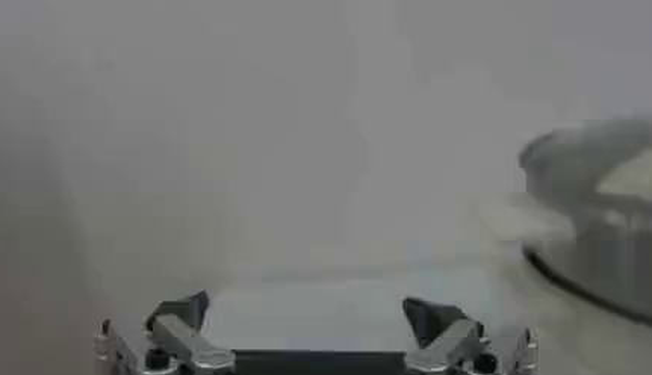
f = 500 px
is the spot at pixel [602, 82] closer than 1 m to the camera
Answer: Yes.
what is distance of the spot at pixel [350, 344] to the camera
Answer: 0.561 m.
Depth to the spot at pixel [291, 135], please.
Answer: 0.731 m.
